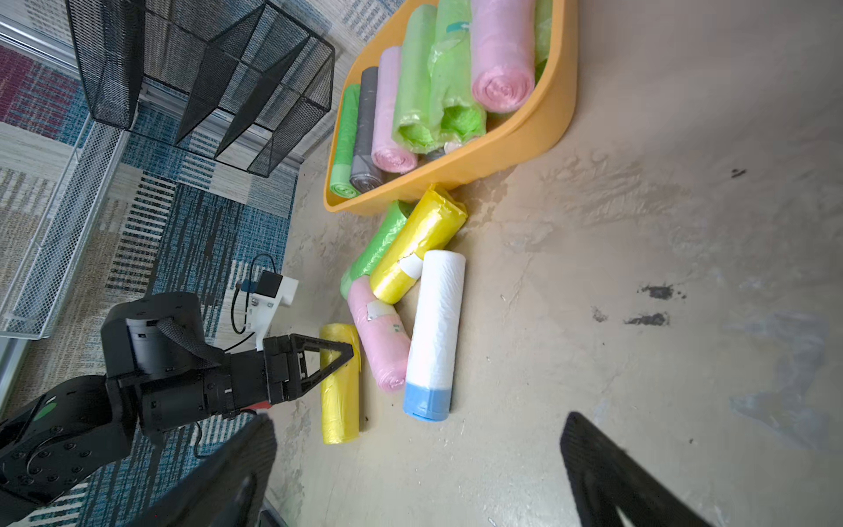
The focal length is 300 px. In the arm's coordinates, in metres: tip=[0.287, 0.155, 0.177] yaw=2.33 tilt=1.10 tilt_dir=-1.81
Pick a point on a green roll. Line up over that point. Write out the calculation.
Green roll: pixel (399, 209)
Going straight down, the gripper lands at: (599, 409)
Offset right in the image ≈ -0.166 m
Offset up in the image ≈ 0.200 m
Image right, in the arm's axes = (cos(yaw), sin(yaw)) = (cos(2.33), sin(2.33)) = (-0.688, 0.725)
Image up, in the arm's axes = (-sin(yaw), cos(yaw)) = (-0.725, -0.688)
Move = offset right * image right + offset up * image up = -0.166 * (-0.688, 0.725) + 0.200 * (-0.725, -0.688) = (-0.031, -0.258) m
Target = tip + move = (0.287, 0.155) + (-0.031, -0.258) = (0.256, -0.103) m
Distance to move = sqrt((-0.031)^2 + (-0.258)^2) = 0.260 m
Lined up before the move (within 0.02 m)? 0.260 >= 0.02, so no
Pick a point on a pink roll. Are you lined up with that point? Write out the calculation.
Pink roll: pixel (502, 24)
Going straight down, the gripper lands at: (599, 409)
Offset right in the image ≈ 0.017 m (as if seen from straight overhead; perspective puts the point's pixel left of the landing spot)
Offset up in the image ≈ 0.243 m
Image right, in the arm's axes = (cos(yaw), sin(yaw)) = (cos(2.33), sin(2.33)) = (-0.688, 0.725)
Image up, in the arm's axes = (-sin(yaw), cos(yaw)) = (-0.725, -0.688)
Move = offset right * image right + offset up * image up = 0.017 * (-0.688, 0.725) + 0.243 * (-0.725, -0.688) = (-0.188, -0.155) m
Target = tip + move = (0.287, 0.155) + (-0.188, -0.155) = (0.099, 0.000) m
Distance to move = sqrt((-0.188)^2 + (-0.155)^2) = 0.244 m
Lined up (within 0.02 m)? 0.244 >= 0.02, so no
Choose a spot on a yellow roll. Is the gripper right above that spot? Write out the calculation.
Yellow roll: pixel (437, 218)
Going straight down, the gripper lands at: (599, 409)
Offset right in the image ≈ -0.101 m
Offset up in the image ≈ 0.162 m
Image right, in the arm's axes = (cos(yaw), sin(yaw)) = (cos(2.33), sin(2.33)) = (-0.688, 0.725)
Image up, in the arm's axes = (-sin(yaw), cos(yaw)) = (-0.725, -0.688)
Move = offset right * image right + offset up * image up = -0.101 * (-0.688, 0.725) + 0.162 * (-0.725, -0.688) = (-0.048, -0.185) m
Target = tip + move = (0.287, 0.155) + (-0.048, -0.185) = (0.239, -0.030) m
Distance to move = sqrt((-0.048)^2 + (-0.185)^2) = 0.191 m
Lined up (within 0.02 m)? 0.191 >= 0.02, so no
